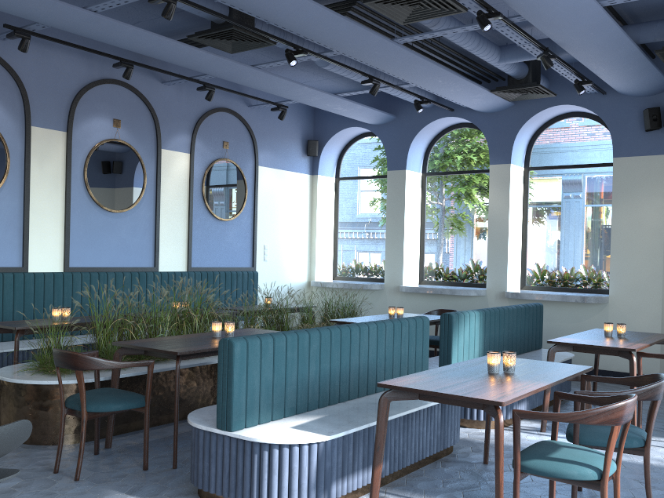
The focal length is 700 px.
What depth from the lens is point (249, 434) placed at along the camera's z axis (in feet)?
12.1

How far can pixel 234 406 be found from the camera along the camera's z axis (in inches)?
146

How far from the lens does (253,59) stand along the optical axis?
355 inches

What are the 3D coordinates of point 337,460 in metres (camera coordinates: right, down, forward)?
(0.03, 1.16, 3.80)

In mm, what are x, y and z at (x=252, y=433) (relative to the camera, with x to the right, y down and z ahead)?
(-426, 987, 3706)

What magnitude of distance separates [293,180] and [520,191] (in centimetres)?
343

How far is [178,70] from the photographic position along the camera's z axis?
8895mm

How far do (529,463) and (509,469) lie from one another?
4.92 feet

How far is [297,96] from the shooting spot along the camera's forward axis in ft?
28.7

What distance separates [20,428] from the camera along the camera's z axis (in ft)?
6.13

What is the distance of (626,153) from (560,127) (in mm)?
1192

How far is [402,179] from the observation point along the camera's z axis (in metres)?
10.2

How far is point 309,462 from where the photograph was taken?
3656 mm

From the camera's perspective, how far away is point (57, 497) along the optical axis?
12.9 feet

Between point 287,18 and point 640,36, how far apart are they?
3.51 m

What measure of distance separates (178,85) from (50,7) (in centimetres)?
307

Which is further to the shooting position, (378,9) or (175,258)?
(175,258)

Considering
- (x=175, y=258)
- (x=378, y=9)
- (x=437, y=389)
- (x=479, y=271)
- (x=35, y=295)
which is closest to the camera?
(x=437, y=389)

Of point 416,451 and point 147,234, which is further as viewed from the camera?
point 147,234

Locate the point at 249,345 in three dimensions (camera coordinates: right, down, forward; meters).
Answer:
(-0.45, 0.53, 3.81)

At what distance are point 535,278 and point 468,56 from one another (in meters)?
3.11

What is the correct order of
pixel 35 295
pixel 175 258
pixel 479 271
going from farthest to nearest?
pixel 479 271, pixel 175 258, pixel 35 295

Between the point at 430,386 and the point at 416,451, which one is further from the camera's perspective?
the point at 416,451
